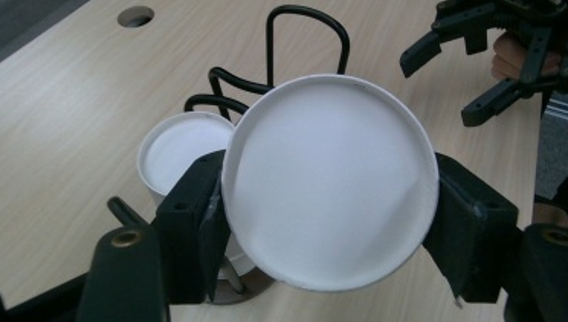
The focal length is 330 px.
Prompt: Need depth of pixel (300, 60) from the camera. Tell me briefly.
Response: The z-distance from the camera to pixel (300, 60) is 40.0 centimeters.

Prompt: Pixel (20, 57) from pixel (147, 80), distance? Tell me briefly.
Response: The distance separating pixel (20, 57) and pixel (147, 80) is roughly 16.9 centimeters.

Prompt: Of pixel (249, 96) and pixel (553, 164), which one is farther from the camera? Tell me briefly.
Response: Comparing pixel (553, 164) with pixel (249, 96), the object at greater depth is pixel (553, 164).

